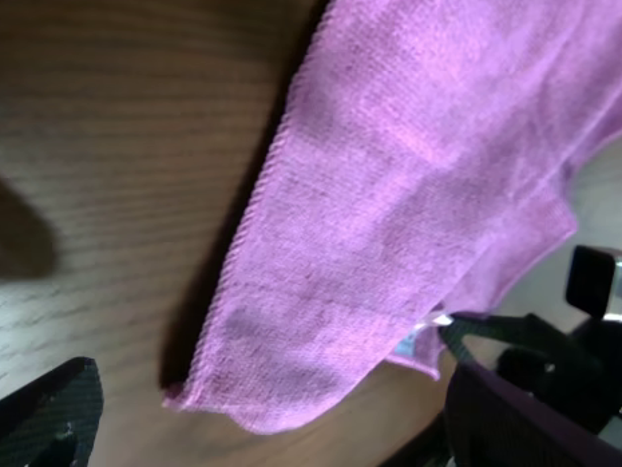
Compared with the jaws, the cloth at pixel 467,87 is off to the right.
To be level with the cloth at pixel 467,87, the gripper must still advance 112 mm.
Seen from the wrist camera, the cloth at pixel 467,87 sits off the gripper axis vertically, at 46 mm up.
